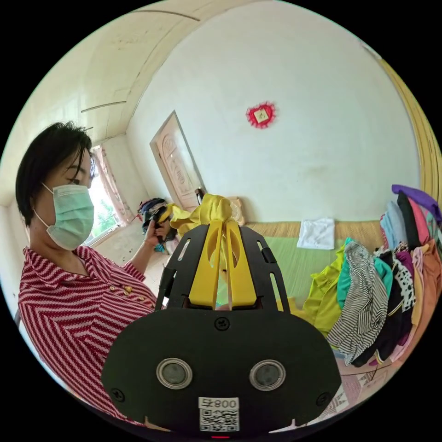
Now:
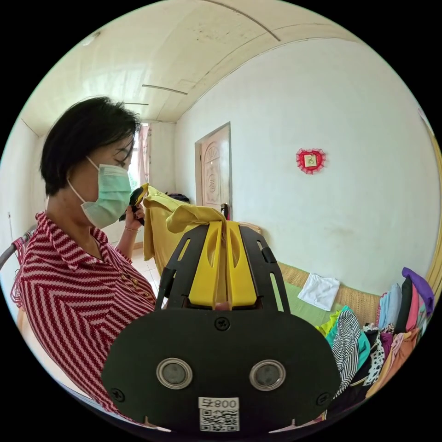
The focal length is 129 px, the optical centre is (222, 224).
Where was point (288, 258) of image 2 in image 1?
[275, 214]
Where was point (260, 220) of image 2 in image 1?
[236, 190]
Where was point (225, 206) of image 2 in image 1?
[199, 190]
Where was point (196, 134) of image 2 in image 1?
[148, 135]
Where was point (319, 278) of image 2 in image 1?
[312, 222]
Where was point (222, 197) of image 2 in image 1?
[193, 184]
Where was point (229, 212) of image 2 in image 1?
[205, 194]
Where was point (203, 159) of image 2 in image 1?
[163, 156]
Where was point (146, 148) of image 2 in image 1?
[106, 169]
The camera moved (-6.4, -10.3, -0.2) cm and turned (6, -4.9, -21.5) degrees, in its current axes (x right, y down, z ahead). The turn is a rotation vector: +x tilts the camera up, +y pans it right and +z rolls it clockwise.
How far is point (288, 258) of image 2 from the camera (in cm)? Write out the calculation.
Same point in image 1: (275, 214)
Lens distortion: too large to triangulate
Depth by eye ≈ 138.0 cm
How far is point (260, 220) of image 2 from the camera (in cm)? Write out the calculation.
Same point in image 1: (236, 190)
Lens distortion: small
With the camera's turn undone = (236, 190) rotated by (-6, 4.9, 21.5) degrees = (256, 213)
Parallax in y = 213 - 220 = -7 px, too small to triangulate
Depth by eye ≈ 161.5 cm
